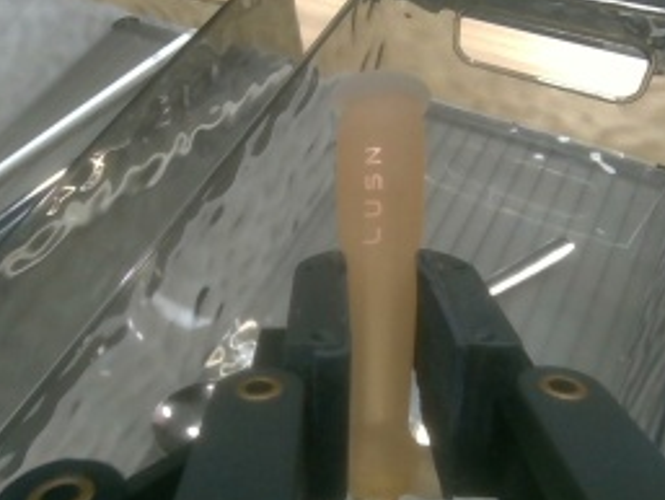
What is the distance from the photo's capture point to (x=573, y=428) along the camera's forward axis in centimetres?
6.0

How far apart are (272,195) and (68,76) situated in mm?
204

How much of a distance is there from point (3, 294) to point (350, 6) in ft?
0.568

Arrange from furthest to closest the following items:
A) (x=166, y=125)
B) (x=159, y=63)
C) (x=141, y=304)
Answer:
(x=159, y=63) → (x=166, y=125) → (x=141, y=304)

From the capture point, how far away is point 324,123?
0.251 metres

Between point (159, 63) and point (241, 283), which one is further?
point (159, 63)

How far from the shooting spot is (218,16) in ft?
0.793

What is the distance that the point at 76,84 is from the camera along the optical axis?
34.8cm

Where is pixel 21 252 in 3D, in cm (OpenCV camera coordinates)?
(-10.9, 0.1, 19.6)

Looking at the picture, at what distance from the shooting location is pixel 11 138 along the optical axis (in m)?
0.329

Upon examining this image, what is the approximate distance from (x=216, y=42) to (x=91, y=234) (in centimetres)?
9.8

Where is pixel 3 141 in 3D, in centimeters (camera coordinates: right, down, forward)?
(-19.3, -6.4, 32.9)

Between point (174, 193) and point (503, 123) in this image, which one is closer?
point (174, 193)

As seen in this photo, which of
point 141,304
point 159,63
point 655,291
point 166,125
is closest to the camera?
point 141,304

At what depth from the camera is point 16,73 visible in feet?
1.082

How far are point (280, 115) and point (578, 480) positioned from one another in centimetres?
18.5

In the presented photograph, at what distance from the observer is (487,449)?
2.86 inches

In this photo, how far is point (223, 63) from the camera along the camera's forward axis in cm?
25.6

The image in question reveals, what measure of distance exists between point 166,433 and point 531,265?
0.164m

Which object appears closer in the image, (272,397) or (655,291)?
(272,397)

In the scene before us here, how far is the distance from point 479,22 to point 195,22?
18.8 cm

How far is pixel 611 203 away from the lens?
0.254 m

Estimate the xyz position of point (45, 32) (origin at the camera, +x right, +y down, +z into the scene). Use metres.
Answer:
(-0.172, -0.130, 0.336)
